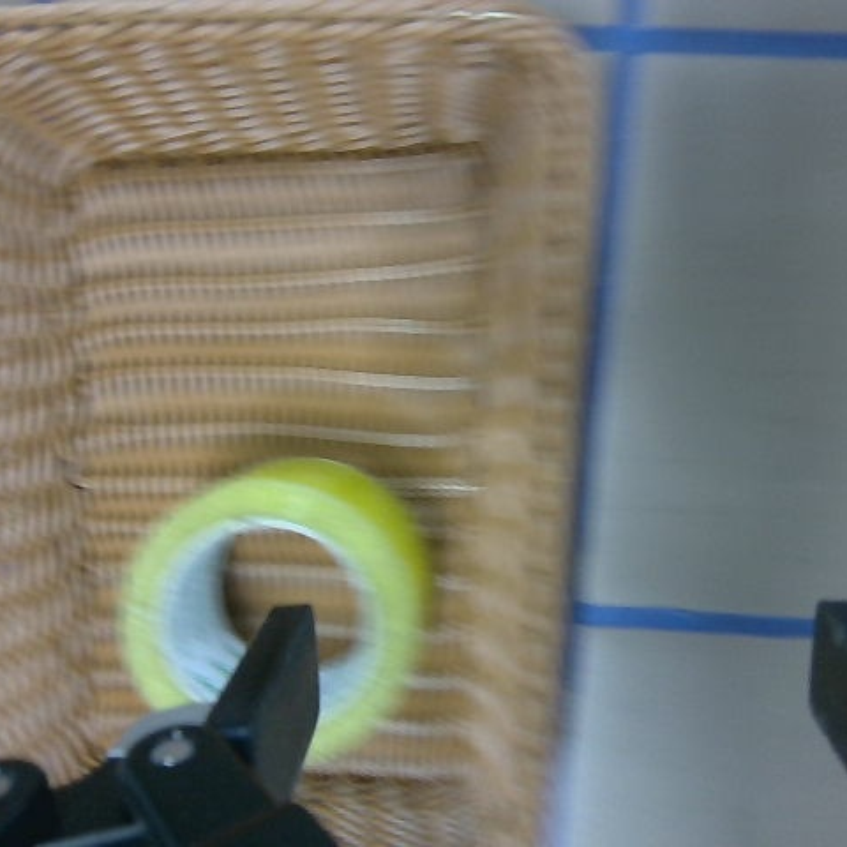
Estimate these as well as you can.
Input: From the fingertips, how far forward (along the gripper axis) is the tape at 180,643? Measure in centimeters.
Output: Looks like 14.9 cm.
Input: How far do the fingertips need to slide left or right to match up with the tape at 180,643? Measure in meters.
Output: Just about 0.142 m to the left.
